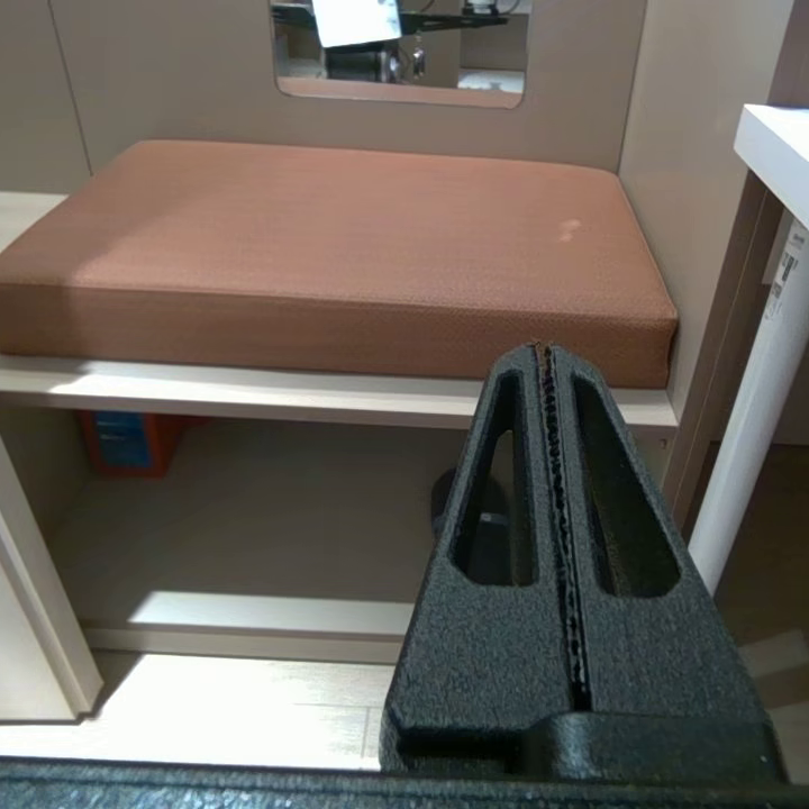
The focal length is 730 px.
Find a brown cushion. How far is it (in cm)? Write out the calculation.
Location: (333, 254)
Opposite edges: (11, 242), (662, 278)
Apparent span = sqrt((662 - 11)**2 + (278 - 242)**2) = 652 px
Physical span ~ 65.5 cm
Depth = focal length * physical span / apparent span = 730 * 65.5 / 652 = 73.3 cm
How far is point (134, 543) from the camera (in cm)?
99.0
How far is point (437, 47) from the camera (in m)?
1.005
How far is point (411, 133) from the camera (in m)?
1.026
